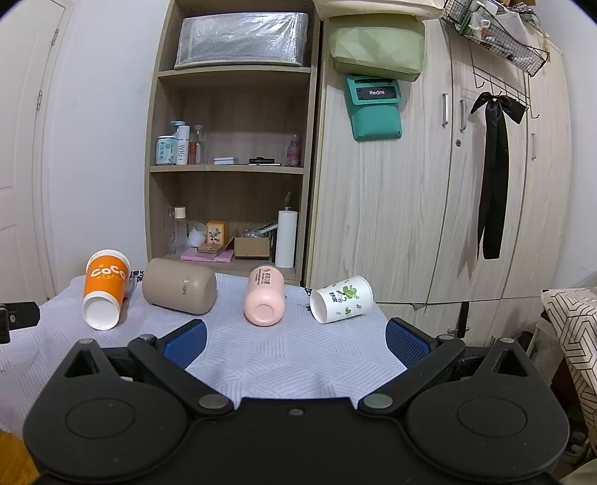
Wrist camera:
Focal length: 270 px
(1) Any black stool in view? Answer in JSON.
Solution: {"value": false}
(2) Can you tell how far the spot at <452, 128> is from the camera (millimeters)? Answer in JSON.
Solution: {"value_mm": 656}
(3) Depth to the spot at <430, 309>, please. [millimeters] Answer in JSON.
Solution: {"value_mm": 842}
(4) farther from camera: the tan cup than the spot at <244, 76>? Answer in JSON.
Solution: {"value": false}
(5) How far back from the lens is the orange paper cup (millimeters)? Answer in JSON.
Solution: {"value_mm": 339}
